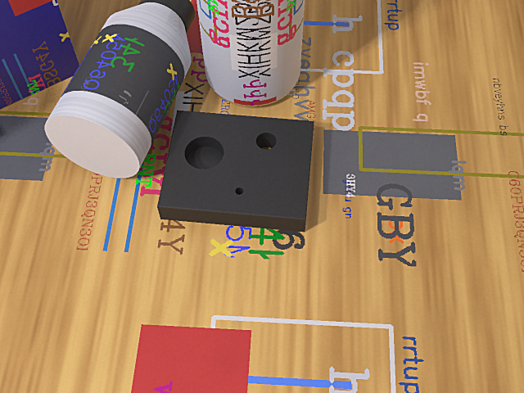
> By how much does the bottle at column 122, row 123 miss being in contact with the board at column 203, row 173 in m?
0.004
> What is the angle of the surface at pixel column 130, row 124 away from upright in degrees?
39
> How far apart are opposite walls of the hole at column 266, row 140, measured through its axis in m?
0.010
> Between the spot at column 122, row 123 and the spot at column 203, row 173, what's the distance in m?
0.047
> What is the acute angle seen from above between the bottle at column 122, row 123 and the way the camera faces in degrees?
19
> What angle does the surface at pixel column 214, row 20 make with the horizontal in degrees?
90
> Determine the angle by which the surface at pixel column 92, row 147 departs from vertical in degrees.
0
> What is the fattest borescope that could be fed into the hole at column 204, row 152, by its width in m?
0.020
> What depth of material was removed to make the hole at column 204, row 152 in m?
0.009
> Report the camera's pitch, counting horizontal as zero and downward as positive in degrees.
60
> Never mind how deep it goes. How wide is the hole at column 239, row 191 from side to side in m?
0.004
